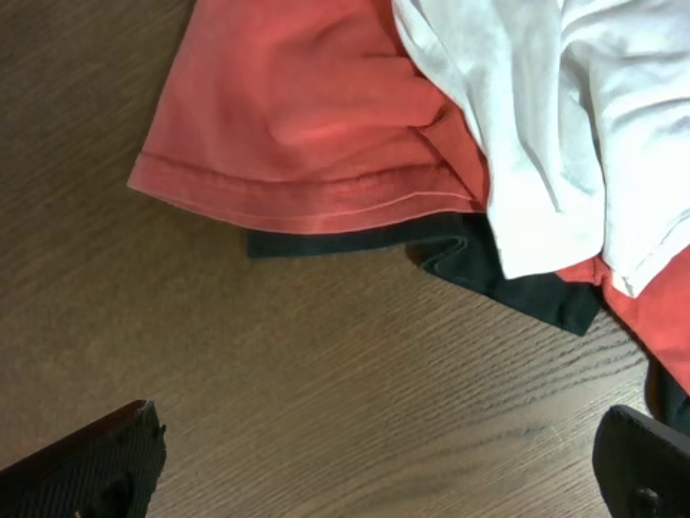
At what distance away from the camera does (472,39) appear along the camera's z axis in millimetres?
175

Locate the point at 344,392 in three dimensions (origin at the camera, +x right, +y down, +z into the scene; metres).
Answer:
(0.000, 0.060, 0.211)

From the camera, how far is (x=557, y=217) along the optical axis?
17.7 cm

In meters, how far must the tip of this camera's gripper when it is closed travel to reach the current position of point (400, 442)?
0.127

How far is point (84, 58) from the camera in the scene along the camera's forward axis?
0.210 meters

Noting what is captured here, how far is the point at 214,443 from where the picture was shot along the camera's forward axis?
217 millimetres

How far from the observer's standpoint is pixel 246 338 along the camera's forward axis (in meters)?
0.212

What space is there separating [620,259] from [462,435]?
102 mm

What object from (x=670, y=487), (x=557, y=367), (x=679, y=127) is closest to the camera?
(x=670, y=487)

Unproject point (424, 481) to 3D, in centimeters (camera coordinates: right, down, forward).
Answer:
(3.7, 10.1, 21.1)

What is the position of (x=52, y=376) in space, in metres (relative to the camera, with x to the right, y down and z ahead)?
(-0.132, 0.053, 0.221)

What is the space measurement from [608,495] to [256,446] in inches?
6.39

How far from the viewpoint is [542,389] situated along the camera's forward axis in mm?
204

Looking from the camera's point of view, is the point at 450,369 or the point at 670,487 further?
the point at 450,369

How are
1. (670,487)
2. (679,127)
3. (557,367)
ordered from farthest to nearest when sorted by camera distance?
1. (557,367)
2. (679,127)
3. (670,487)

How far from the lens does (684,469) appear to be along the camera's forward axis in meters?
0.065

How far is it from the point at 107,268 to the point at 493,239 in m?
0.169

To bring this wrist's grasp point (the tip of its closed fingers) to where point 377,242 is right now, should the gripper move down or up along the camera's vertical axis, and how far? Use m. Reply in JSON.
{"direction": "up", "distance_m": 0.041}

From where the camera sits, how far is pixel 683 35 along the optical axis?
0.162 m

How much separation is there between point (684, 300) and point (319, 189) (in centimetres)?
16.1

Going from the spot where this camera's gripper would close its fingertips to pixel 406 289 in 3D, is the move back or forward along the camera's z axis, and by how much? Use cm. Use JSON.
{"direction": "forward", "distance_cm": 11.1}

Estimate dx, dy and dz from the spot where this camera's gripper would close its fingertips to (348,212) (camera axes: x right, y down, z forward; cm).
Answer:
(-0.5, -5.4, 10.2)

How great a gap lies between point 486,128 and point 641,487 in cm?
13.4

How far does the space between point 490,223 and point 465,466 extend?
11.2 cm

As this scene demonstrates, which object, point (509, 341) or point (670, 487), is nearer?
point (670, 487)

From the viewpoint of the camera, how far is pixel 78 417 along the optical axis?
0.221 meters

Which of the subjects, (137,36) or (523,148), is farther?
(137,36)
